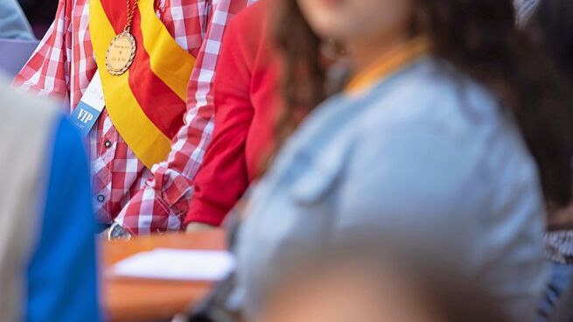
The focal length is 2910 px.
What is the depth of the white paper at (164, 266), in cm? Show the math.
Opposite edges: (114, 263), (232, 268)
Physical span ≈ 22.9 cm
Span in pixels = √((232 - 114)² + (268 - 263)²) = 118 px
Depth = focal length · physical span / span in pixels = 2910 · 22.9 / 118 = 564.7 cm
